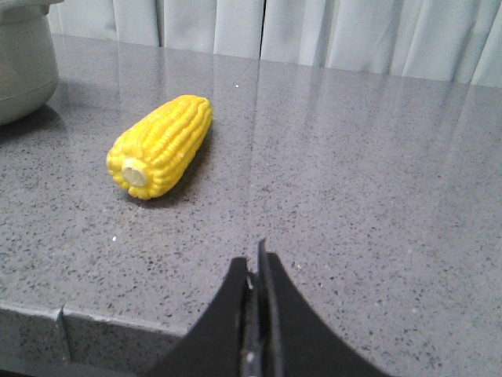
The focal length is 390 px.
the corn axial distance ahead of gripper:
15.0 cm
lateral move to align with the corn:
Left: 7.1 cm
